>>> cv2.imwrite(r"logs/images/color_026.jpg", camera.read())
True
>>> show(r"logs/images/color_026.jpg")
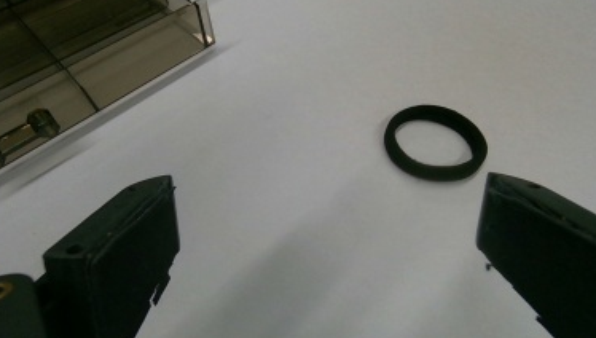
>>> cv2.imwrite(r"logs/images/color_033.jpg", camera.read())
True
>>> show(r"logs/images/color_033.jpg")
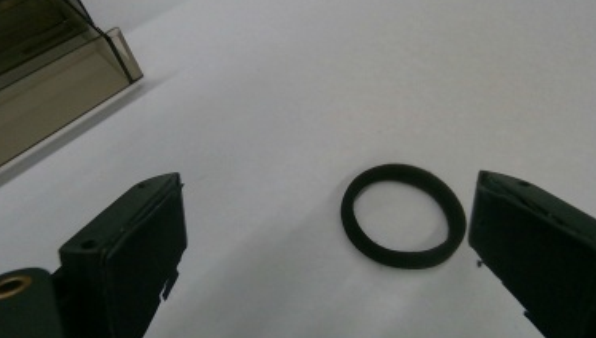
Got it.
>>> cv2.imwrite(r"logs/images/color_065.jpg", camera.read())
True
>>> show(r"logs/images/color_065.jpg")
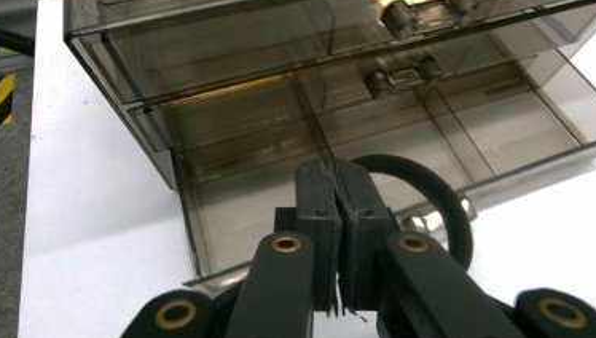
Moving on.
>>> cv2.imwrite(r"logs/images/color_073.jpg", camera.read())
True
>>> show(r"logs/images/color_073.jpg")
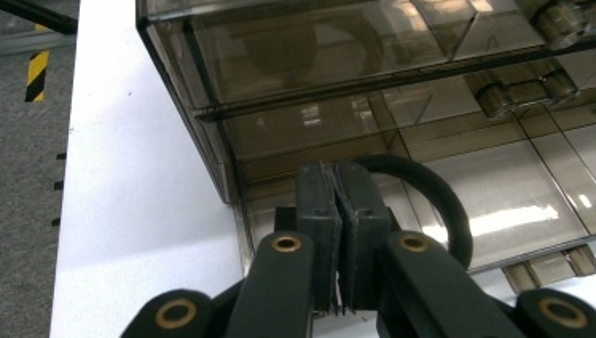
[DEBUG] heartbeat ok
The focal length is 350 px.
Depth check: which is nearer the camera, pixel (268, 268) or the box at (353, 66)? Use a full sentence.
Of the box at (353, 66) and pixel (268, 268), the one nearer the lens is pixel (268, 268).

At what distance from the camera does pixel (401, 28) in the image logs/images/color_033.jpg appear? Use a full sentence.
The camera is separated from pixel (401, 28) in the image logs/images/color_033.jpg by 7.9 inches.

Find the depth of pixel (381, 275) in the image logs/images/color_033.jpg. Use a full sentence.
The range from the camera to pixel (381, 275) in the image logs/images/color_033.jpg is 5.3 inches.

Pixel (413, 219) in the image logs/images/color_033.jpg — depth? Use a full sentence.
Pixel (413, 219) in the image logs/images/color_033.jpg is at a depth of 5.7 inches.

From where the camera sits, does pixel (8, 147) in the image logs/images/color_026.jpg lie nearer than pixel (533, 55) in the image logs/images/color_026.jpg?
Yes.

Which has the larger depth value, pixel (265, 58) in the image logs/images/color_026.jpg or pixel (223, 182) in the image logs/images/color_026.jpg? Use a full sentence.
Of pixel (265, 58) in the image logs/images/color_026.jpg and pixel (223, 182) in the image logs/images/color_026.jpg, the more remote from the camera is pixel (265, 58) in the image logs/images/color_026.jpg.

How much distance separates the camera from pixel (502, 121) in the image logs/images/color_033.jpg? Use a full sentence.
The distance between the lens and pixel (502, 121) in the image logs/images/color_033.jpg is 6.7 inches.

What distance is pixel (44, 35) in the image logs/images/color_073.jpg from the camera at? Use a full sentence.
The distance between the lens and pixel (44, 35) in the image logs/images/color_073.jpg is 42.6 inches.

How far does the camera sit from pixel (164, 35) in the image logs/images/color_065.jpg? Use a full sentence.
The z-distance from the camera to pixel (164, 35) in the image logs/images/color_065.jpg is 4.2 inches.

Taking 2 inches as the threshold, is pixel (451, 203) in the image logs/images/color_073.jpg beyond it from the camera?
Yes.

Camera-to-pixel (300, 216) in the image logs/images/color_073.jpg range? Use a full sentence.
Pixel (300, 216) in the image logs/images/color_073.jpg has a depth from the camera of 3.1 inches.

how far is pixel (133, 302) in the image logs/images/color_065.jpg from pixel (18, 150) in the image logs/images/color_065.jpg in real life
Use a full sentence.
Measured in 3D, the distance from pixel (18, 150) in the image logs/images/color_065.jpg to pixel (133, 302) in the image logs/images/color_065.jpg is 40.5 inches.

